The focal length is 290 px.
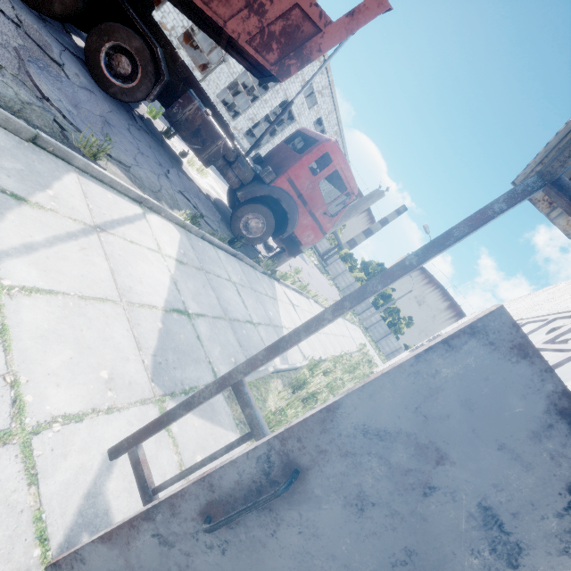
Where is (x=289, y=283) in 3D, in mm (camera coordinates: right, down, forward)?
(157, -87, 11133)

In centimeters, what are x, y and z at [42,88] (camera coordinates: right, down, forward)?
(-325, -263, 382)

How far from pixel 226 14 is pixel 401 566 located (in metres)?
7.79

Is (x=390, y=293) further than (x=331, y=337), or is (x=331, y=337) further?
(x=390, y=293)

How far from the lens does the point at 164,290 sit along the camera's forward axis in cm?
360

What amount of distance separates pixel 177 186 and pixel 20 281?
5.00 meters

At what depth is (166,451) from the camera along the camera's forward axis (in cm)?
228

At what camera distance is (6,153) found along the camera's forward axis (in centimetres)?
268

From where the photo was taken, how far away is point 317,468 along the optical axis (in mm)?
1016

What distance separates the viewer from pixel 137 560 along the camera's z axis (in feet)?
3.84

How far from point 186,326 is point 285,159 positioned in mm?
6246

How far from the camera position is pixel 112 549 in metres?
1.20

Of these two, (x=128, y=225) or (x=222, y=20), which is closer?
(x=128, y=225)

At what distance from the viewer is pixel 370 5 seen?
5.84 m

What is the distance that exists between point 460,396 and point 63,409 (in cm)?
221

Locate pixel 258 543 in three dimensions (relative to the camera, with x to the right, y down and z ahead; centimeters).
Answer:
(-10, 95, 105)

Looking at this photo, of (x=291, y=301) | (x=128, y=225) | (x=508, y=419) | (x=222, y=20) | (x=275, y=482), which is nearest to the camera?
(x=508, y=419)

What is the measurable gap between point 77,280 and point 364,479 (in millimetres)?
2698

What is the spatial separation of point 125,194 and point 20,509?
3.81m

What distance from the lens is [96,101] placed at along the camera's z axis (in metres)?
4.87

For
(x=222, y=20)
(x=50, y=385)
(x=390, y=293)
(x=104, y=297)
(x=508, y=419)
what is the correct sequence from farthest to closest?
(x=390, y=293)
(x=222, y=20)
(x=104, y=297)
(x=50, y=385)
(x=508, y=419)

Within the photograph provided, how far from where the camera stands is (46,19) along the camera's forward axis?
18.2ft
